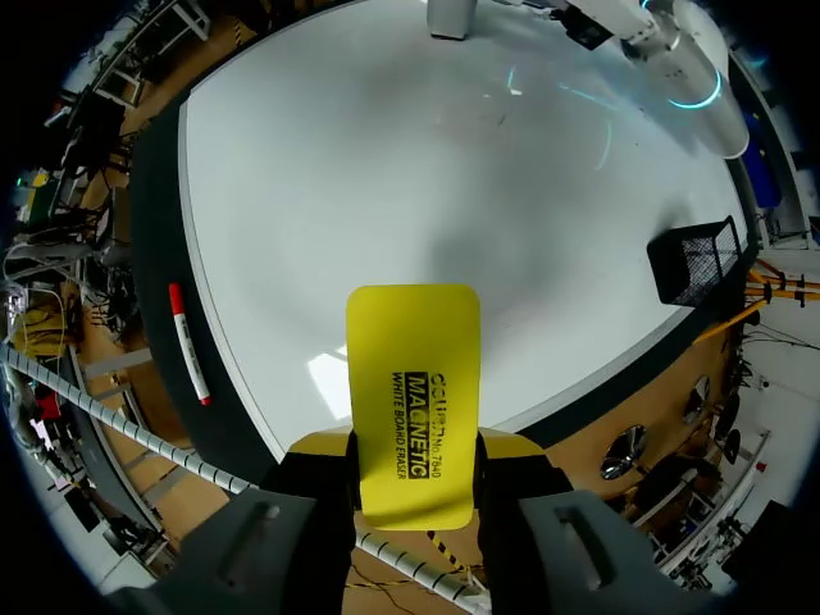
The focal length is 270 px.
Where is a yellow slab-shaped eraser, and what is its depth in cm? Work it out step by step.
Pixel: (414, 336)
Opposite edges: (352, 407), (477, 407)
Apparent span = 477 - 352 = 125 px
Actual span ≈ 4.5 cm
Depth = focal length · actual span / apparent span = 270 · 4.5 / 125 = 9.7 cm
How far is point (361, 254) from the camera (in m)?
0.213
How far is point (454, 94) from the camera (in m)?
0.195
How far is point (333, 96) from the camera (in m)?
0.196
